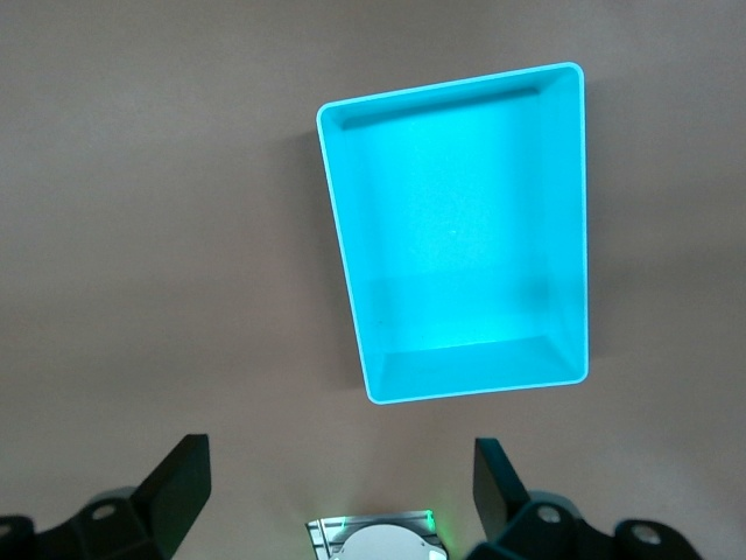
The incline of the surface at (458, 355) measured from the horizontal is 88 degrees.
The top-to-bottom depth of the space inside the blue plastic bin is 3.9 inches.
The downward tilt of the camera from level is 72 degrees.
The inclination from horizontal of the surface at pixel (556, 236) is 86 degrees.
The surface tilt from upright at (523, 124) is 89 degrees.
